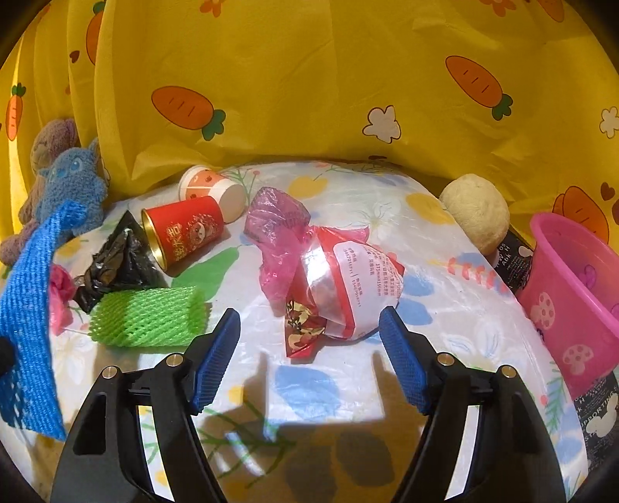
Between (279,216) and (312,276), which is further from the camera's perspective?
(279,216)

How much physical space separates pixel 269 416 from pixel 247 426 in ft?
0.053

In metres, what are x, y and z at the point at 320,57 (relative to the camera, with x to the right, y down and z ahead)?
(0.017, -0.259, 0.237)

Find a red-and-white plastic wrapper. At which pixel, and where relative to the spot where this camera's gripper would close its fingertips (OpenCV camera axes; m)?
(348, 286), offset (0.023, -0.017, 0.009)

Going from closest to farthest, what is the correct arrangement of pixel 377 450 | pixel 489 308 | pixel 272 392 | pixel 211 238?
pixel 377 450 < pixel 272 392 < pixel 489 308 < pixel 211 238

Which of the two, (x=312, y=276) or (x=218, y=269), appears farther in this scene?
(x=218, y=269)

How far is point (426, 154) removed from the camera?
0.351 metres

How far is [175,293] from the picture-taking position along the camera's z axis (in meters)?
0.164

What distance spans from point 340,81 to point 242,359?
1.109ft

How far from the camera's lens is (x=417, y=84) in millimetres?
293

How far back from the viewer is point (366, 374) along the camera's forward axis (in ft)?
0.477

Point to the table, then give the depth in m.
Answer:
(329, 391), 0.138 m

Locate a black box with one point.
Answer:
[515, 263]

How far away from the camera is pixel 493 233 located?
0.296 metres

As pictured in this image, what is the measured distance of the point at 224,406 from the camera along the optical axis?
0.127 meters

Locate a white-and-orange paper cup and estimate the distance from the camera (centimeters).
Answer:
[211, 188], 27.4 centimeters

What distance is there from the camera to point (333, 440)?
11.0 centimetres

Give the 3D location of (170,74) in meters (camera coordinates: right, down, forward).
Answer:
(-0.252, -0.328, 0.292)

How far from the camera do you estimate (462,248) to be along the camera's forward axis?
9.52 inches

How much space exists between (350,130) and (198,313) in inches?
12.32

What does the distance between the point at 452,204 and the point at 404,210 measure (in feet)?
0.396

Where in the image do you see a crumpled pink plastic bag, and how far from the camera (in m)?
(271, 232), 0.167 m

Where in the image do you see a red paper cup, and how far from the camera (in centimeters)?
(182,232), 21.7 centimeters
